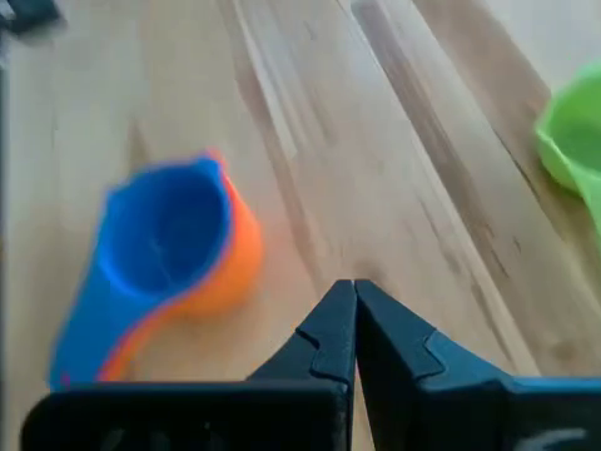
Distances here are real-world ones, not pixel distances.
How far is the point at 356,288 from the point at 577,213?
193mm

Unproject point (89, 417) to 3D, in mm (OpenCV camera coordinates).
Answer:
(-18, 17, 36)

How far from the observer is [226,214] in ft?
0.690

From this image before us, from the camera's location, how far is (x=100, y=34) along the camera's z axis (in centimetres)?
38.5

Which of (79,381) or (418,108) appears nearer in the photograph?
(79,381)

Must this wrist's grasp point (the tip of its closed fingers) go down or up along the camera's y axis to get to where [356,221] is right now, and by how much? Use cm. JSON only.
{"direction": "up", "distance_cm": 2.2}

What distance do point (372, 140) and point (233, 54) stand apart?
0.145m

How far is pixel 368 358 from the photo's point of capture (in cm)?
8.4

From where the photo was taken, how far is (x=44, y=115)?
0.364 metres

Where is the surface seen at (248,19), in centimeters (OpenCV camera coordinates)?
(-4.3, -17.3, 34.5)

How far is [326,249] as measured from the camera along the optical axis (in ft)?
0.835

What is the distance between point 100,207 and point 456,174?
254 millimetres

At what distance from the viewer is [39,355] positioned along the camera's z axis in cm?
27.9

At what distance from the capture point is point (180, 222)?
0.254 m

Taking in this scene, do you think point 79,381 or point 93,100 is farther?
point 93,100

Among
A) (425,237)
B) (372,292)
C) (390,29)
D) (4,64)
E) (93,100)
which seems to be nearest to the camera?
(372,292)

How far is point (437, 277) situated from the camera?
23.2cm

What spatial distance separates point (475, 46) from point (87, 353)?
1.006ft

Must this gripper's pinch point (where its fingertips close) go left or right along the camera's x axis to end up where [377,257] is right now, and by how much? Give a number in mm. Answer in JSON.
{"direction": "right", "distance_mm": 31}

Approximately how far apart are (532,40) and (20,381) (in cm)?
41.3

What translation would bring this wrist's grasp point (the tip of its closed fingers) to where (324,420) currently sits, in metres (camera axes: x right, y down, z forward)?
(-0.014, -0.002, -0.073)

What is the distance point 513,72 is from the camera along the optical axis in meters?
0.266

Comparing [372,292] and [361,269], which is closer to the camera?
[372,292]

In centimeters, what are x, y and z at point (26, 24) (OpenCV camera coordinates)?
(-14.4, -10.6, 22.2)

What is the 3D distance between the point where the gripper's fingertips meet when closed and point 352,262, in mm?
140

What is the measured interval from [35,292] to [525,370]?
0.320 metres

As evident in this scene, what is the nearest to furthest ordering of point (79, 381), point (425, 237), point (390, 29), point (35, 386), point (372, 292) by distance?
point (372, 292), point (79, 381), point (425, 237), point (35, 386), point (390, 29)
